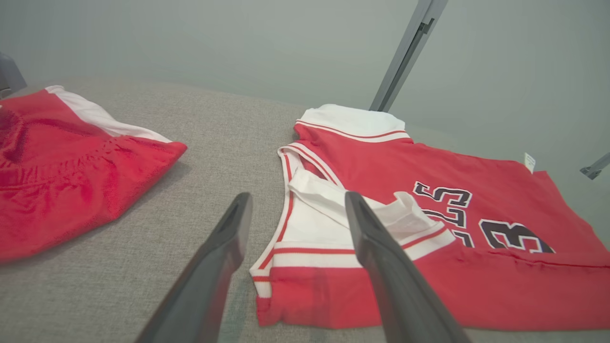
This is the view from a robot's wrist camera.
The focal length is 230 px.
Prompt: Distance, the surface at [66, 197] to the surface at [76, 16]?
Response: 58.3 centimetres.

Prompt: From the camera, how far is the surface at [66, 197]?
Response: 15.5 centimetres.

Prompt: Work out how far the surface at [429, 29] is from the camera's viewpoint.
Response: 54.3 centimetres.

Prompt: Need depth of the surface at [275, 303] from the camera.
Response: 13.5 centimetres.

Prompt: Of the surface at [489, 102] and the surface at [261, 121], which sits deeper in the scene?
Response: The surface at [489, 102].

